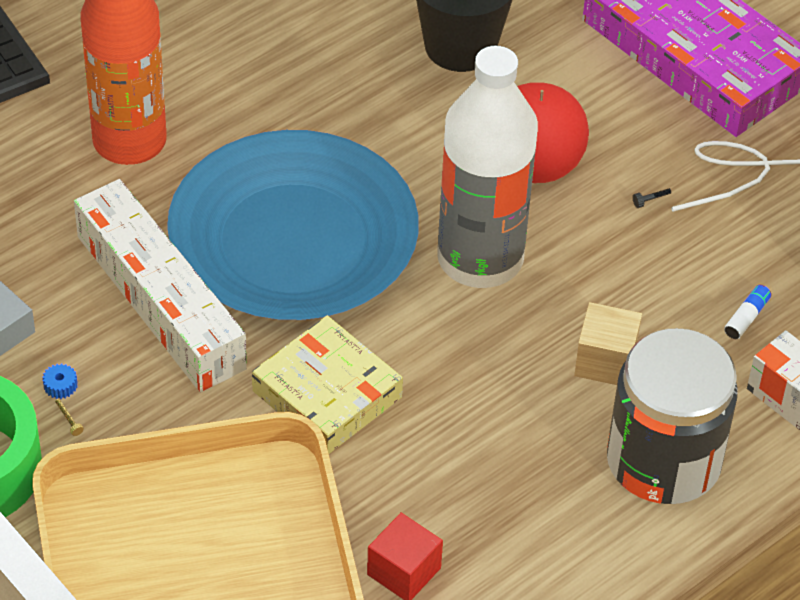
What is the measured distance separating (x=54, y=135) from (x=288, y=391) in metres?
0.34

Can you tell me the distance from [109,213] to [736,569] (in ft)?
1.78

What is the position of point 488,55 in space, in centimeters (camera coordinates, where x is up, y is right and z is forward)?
(17.5, 6.3, 179.2)

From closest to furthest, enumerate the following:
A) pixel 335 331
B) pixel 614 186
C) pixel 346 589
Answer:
1. pixel 346 589
2. pixel 335 331
3. pixel 614 186

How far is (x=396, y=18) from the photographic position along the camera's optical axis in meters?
2.12

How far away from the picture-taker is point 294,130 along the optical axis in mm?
2001

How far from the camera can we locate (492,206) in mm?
1859

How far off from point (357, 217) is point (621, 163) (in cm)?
22.3

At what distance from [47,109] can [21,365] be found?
0.865ft

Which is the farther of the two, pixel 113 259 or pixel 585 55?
pixel 585 55

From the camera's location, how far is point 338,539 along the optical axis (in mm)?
1766

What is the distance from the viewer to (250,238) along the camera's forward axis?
1.95m

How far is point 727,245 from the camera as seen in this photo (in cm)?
196.8

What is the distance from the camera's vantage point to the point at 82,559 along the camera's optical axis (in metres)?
1.76

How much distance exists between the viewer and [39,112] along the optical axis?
6.683ft

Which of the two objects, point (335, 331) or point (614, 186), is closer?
point (335, 331)

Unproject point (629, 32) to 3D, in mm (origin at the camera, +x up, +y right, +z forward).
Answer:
(222, 191, 2078)
